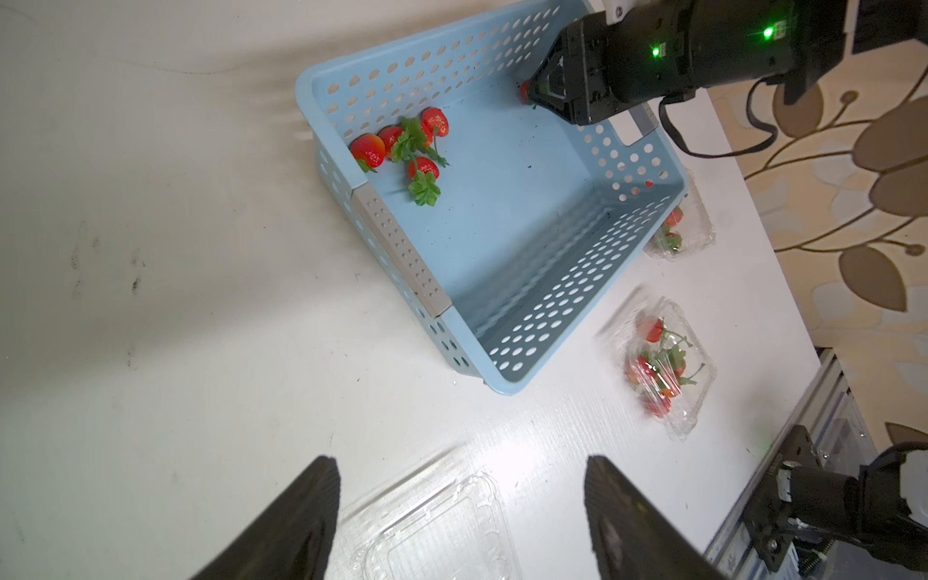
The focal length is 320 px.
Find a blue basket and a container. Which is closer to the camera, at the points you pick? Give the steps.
Blue basket: pixel (500, 262), depth ≈ 30.3 cm
Container: pixel (684, 234), depth ≈ 37.8 cm
Comparison: 30.3 < 37.8
Closer to the camera: blue basket
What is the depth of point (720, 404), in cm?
40.6
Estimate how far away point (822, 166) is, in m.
0.515
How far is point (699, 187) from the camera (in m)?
0.479
